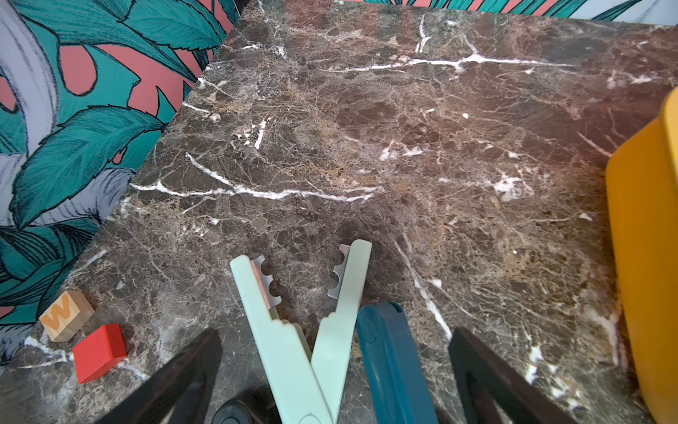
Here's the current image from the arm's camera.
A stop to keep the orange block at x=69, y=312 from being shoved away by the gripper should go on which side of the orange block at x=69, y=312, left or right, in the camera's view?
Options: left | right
left
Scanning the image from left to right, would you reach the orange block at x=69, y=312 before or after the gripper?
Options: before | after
before
